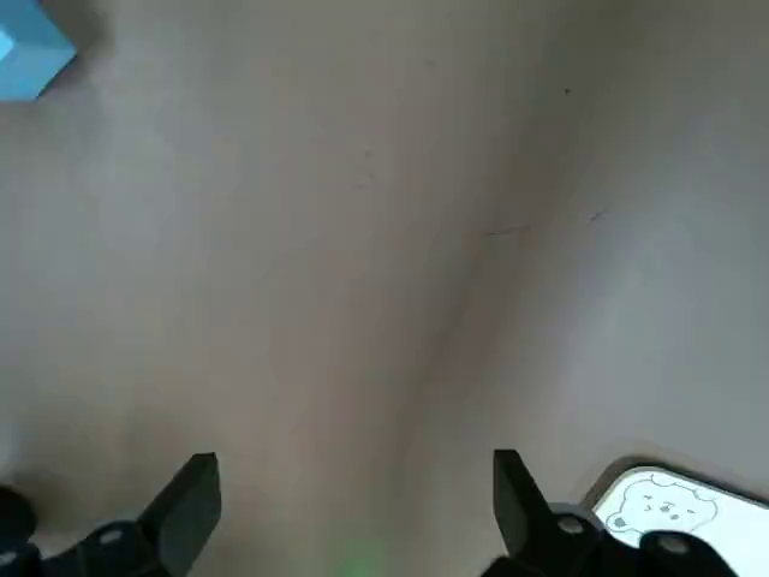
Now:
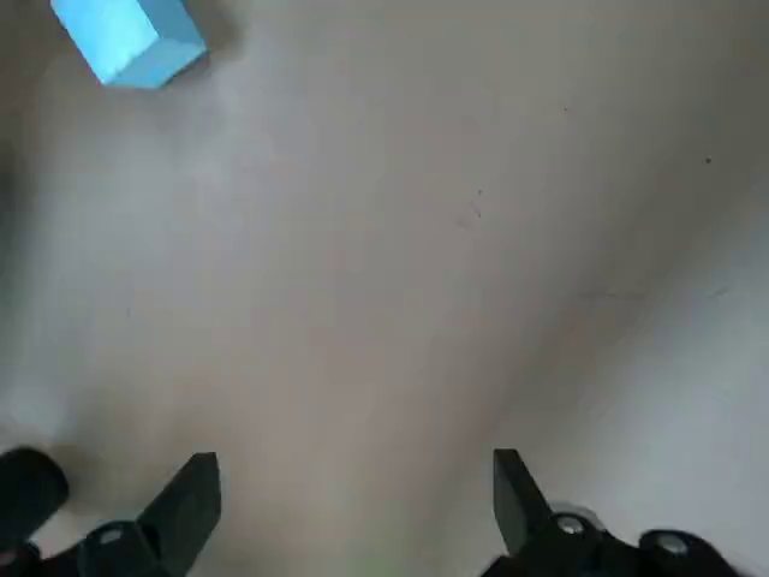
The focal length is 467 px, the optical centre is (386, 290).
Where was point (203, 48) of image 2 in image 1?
[73, 52]
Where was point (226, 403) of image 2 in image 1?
[175, 400]
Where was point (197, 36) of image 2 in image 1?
[64, 40]
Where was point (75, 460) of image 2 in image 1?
[38, 486]
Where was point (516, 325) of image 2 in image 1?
[427, 275]
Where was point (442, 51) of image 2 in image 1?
[305, 23]
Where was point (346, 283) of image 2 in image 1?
[263, 263]
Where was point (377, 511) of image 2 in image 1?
[340, 476]
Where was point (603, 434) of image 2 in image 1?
[528, 364]
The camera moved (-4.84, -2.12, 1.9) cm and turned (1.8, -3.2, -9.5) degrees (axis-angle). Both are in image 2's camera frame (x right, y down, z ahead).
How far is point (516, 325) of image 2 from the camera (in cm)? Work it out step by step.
Same point in image 1: (427, 275)
Lens distortion: small
Corrected for the turn = (427, 275) rotated by (-1.8, 3.2, 9.5) degrees = (454, 299)
Parallax in x = 454 − 516 = -62 px
Pixels from centre = 454 − 386 = 68 px
Depth = (focal length × move right − pixels from centre × move ahead) / parallax = (467 × (-4.84) − 68 × 1.9) / (-62) = (-2260.28 − 129.2) / (-62) = -2389.48 / (-62) = 38.5 cm
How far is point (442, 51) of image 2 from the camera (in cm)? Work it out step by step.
Same point in image 1: (305, 23)
Lens distortion: small
Corrected for the turn = (305, 23) rotated by (-1.8, 3.2, 9.5) degrees = (375, 36)
Parallax in x = 375 − 442 = -67 px
Pixels from centre = 375 − 386 = -11 px
Depth = (focal length × move right − pixels from centre × move ahead) / parallax = (467 × (-4.84) − (-11) × 1.9) / (-67) = (-2260.28 − (-20.9)) / (-67) = -2239.38 / (-67) = 33.4 cm
